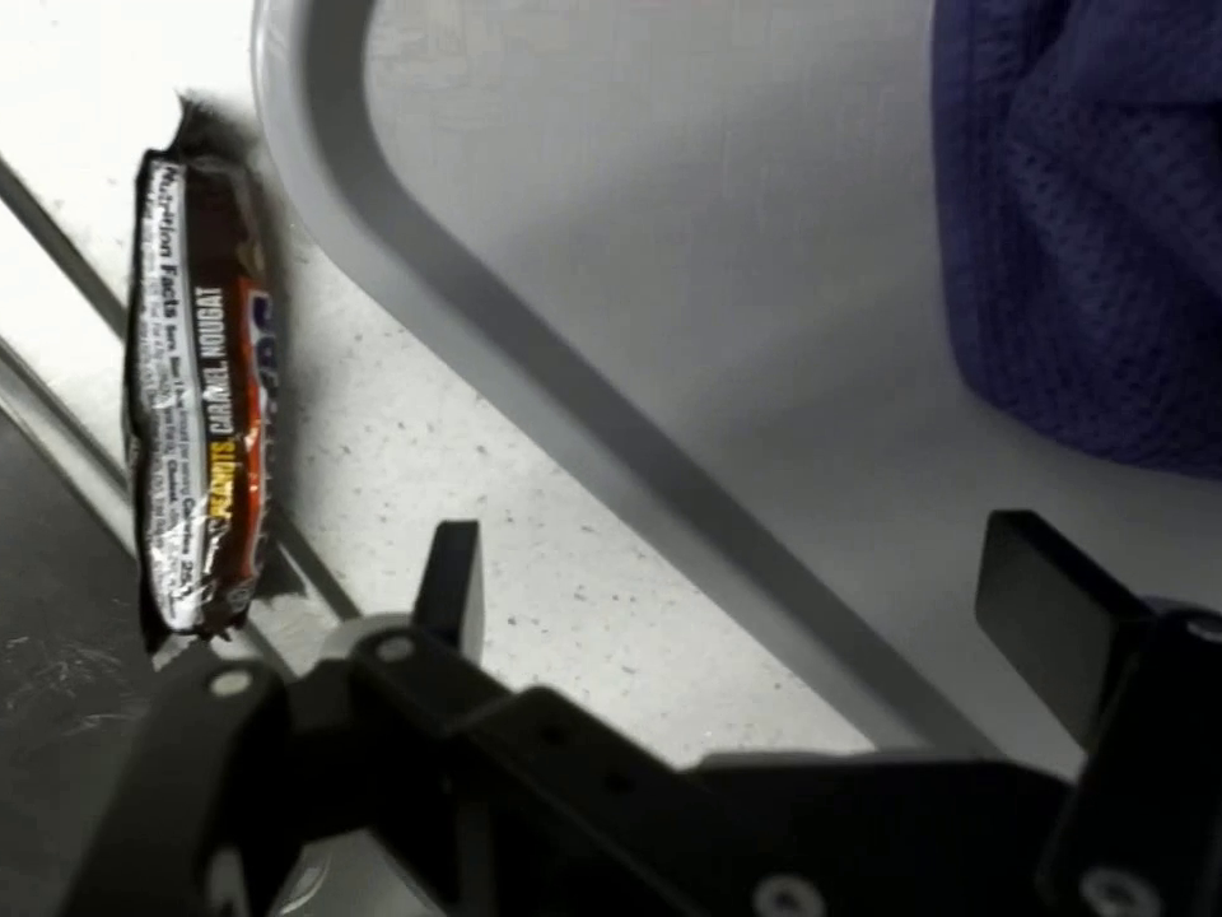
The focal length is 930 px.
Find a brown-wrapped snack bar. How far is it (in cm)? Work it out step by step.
Location: (200, 354)
Endpoints: (192, 106), (209, 634)
Size in pixels = sqrt((209 - 192)^2 + (634 - 106)^2) = 528 px
Real size: about 12.9 cm
Distance from the camera = focal length * real size / size in pixels = 930 * 12.9 / 528 = 22.7 cm
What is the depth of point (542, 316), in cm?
23.0
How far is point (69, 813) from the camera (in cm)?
48.6
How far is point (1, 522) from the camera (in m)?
0.412
